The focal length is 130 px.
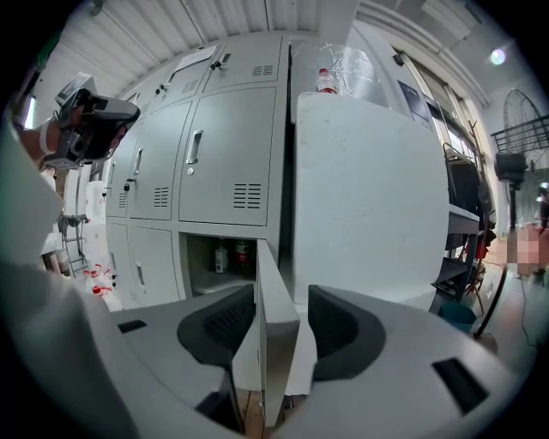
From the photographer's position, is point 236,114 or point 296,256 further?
point 236,114

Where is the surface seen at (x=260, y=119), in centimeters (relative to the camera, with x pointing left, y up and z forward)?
(4.6, 27.8, 29.4)

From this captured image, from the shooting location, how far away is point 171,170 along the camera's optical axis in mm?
317

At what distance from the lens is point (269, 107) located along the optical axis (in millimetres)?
290

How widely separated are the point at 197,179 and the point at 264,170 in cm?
18.8

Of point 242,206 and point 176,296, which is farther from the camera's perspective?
point 176,296

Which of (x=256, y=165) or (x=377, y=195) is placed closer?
(x=377, y=195)

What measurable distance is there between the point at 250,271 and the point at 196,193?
39.9cm

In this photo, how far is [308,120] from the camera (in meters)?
0.23

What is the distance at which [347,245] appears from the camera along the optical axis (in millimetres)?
244

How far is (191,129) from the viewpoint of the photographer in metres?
0.31

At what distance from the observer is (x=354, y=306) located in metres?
0.06

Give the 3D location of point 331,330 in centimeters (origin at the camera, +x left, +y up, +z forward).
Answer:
(-3.7, -7.5, 7.0)

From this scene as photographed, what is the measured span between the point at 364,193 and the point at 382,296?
0.26 meters

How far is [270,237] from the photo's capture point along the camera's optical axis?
308 mm

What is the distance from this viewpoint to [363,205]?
23.6 centimetres

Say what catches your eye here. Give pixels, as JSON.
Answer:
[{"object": "door", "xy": [277, 343]}]

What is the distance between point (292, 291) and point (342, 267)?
122 mm
